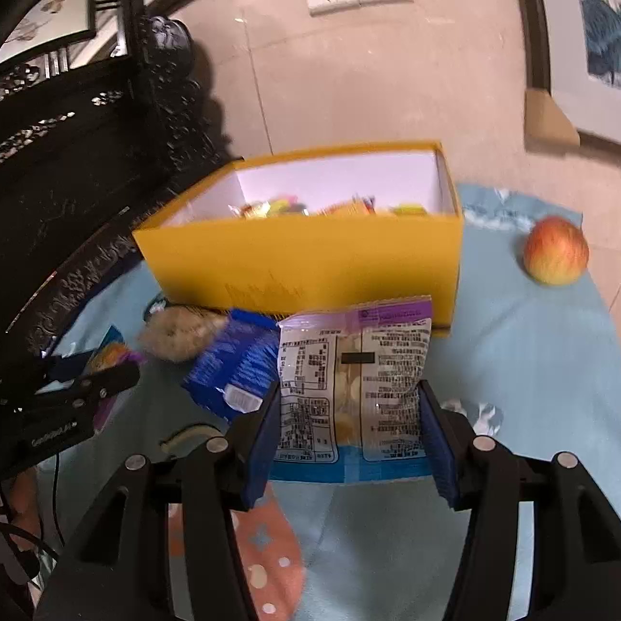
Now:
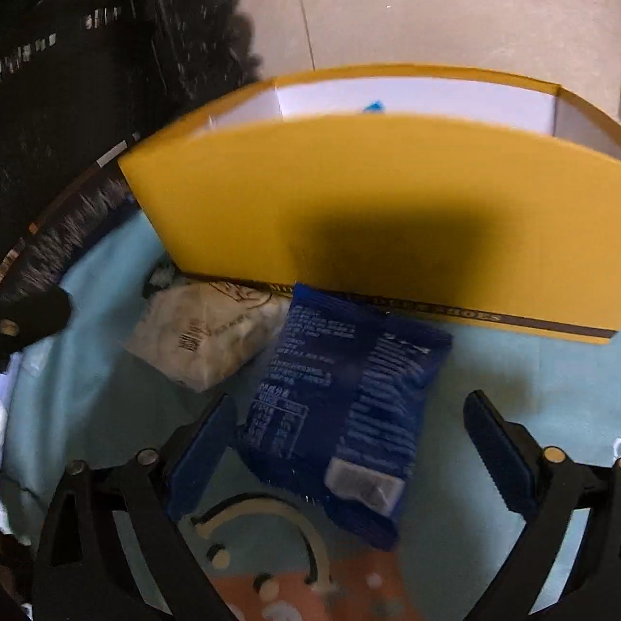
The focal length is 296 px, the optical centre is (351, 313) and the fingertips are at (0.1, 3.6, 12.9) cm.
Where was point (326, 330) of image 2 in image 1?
[240, 329]
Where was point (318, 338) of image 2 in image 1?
[235, 332]
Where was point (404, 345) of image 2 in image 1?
[277, 334]
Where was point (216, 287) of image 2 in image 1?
[189, 309]
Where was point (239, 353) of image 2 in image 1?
[198, 345]
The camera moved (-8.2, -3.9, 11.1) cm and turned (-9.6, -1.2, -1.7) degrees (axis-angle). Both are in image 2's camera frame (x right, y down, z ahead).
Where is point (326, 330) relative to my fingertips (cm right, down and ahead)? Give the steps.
In image 1: (240, 329)
Lens distortion: too large to triangulate
Depth by eye ≈ 14.5 cm
Right of the camera = (x - centre x) × depth / focal length = (326 - 351) × 14.5 / 296 = -1.2 cm
Down from the camera = (y - centre y) × depth / focal length = (330 - 313) × 14.5 / 296 = 0.8 cm
Offset = (right, down, depth) - fingertips = (-1.2, 0.8, 14.5) - (0.1, 3.6, 12.9) = (-1.3, -2.8, 1.6) cm
Between the fingers? no
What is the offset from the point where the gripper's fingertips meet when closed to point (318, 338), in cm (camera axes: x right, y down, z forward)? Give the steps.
In image 1: (235, 332)
Lens distortion: too large to triangulate
Depth by eye ≈ 14.0 cm
Right of the camera = (x - centre x) × depth / focal length = (318 - 351) × 14.0 / 296 = -1.6 cm
Down from the camera = (y - centre y) × depth / focal length = (338 - 313) × 14.0 / 296 = 1.2 cm
Offset = (right, down, depth) - fingertips = (-1.6, 1.2, 14.0) - (0.1, 3.6, 12.9) = (-1.7, -2.4, 1.1) cm
Between the fingers? no
